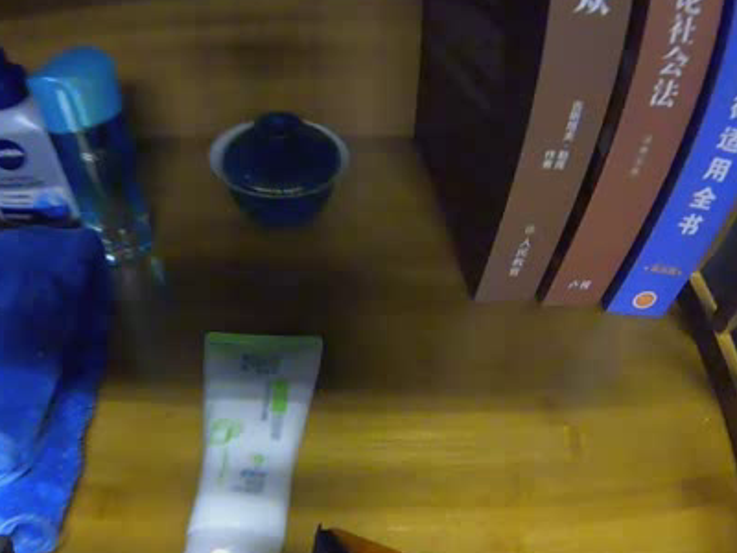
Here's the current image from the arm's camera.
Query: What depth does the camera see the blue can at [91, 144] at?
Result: 27.2 centimeters
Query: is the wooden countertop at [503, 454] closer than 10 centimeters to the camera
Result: nope
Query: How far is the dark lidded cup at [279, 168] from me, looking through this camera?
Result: 34.8 centimeters
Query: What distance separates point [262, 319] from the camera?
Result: 32.5 centimeters
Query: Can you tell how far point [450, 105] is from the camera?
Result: 36.0 centimeters
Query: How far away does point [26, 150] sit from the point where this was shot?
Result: 30.2 centimeters
